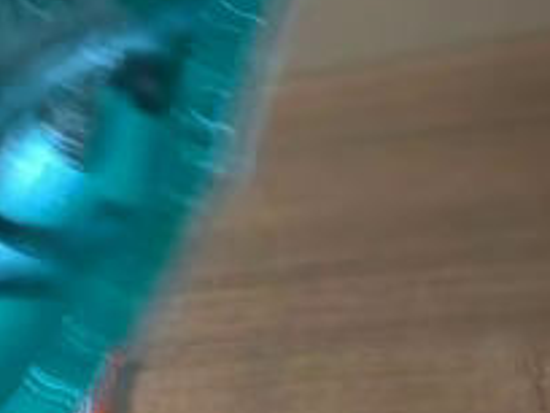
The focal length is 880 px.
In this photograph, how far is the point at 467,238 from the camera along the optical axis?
0.434 m

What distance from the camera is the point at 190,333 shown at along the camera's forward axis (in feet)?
1.336

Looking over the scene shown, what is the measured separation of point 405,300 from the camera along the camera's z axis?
0.402 metres

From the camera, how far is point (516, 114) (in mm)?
526

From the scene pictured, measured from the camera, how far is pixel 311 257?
0.441 m

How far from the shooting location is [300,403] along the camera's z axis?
35.9 cm

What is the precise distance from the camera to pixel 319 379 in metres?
0.369

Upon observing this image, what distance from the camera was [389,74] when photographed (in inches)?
23.71

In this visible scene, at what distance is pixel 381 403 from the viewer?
1.157ft

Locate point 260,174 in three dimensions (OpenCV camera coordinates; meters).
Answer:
(-0.010, -0.019, 0.520)

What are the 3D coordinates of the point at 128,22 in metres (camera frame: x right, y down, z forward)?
(-0.031, -0.038, 0.178)

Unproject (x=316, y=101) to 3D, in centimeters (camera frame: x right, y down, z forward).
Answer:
(2.5, -7.0, 58.6)
